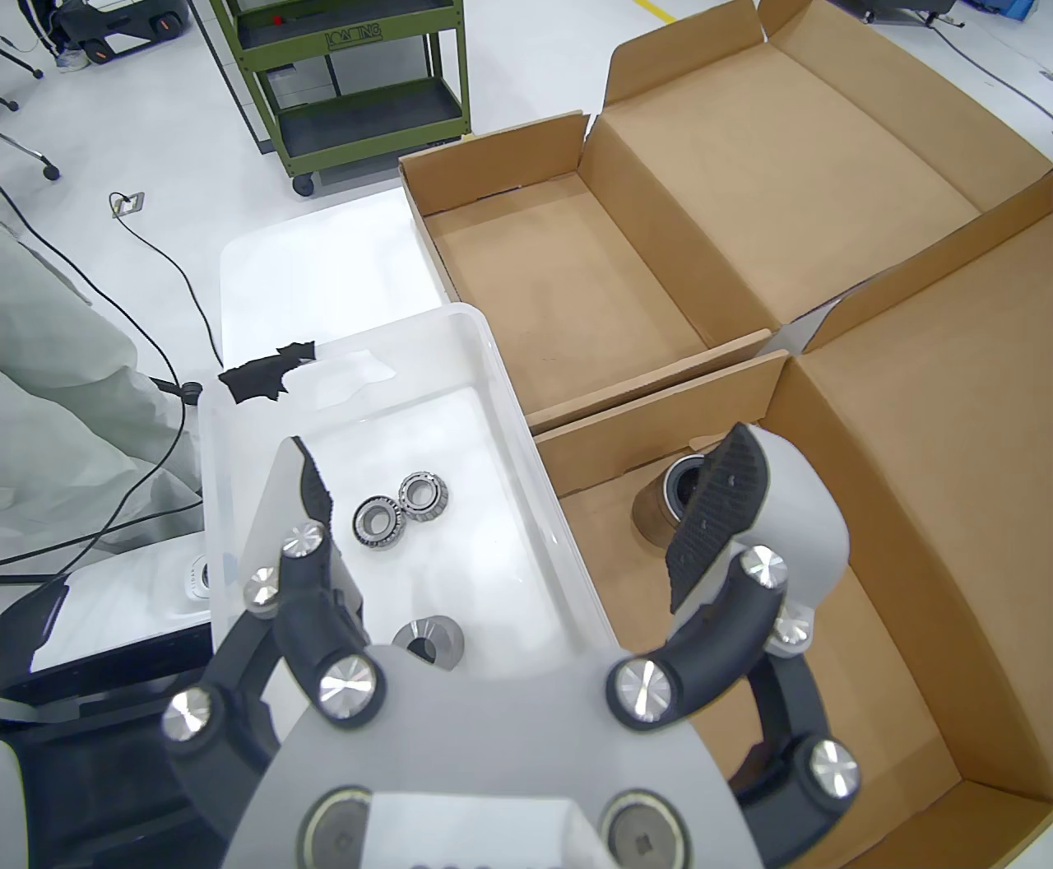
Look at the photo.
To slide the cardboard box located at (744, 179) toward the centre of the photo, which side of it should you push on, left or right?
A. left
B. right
B
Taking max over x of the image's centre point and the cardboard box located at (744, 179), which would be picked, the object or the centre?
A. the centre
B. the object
B
